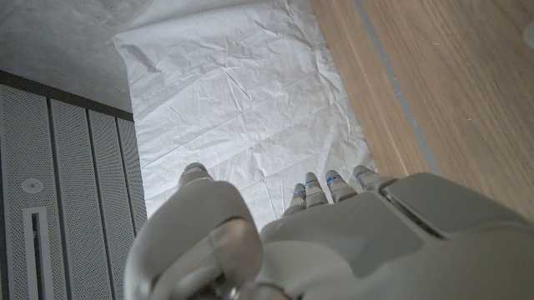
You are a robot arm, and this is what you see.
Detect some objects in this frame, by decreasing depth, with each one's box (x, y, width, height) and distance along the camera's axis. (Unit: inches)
- gray perforated metal panel: [117, 119, 30, 113]; 62.4 in
- gray perforated metal panel: [89, 112, 45, 187]; 49.9 in
- gray perforated metal panel: [51, 100, 61, 199]; 41.1 in
- white crinkled sheet: [113, 0, 262, 228]; 25.8 in

